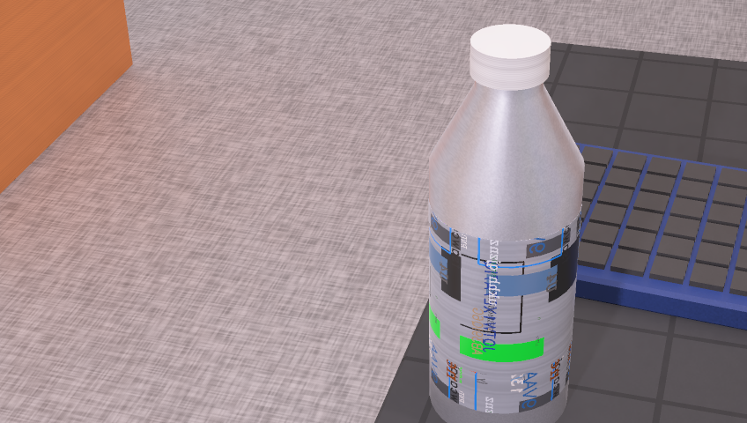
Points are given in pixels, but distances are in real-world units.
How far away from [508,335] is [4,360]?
1.485 meters

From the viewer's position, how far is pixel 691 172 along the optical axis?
2.249 feet

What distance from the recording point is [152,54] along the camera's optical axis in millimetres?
2722

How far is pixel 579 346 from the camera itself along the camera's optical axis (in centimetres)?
58.9

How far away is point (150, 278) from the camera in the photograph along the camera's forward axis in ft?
6.635

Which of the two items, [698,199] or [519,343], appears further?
[698,199]

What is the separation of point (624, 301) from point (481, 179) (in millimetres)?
168

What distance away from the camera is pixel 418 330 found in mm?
603

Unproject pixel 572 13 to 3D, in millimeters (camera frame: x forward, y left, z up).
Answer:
(2842, -449, 447)

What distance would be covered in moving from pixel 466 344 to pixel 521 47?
0.415 feet

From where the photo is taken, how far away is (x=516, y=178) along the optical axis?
47.2 centimetres

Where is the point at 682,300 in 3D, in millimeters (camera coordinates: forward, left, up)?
(598, -147, -42)

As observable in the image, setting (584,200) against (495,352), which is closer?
(495,352)

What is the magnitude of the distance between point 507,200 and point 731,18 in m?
2.479

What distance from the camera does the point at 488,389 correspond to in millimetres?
524

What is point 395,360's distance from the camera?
1.831 metres

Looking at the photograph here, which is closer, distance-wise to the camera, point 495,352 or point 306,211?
point 495,352
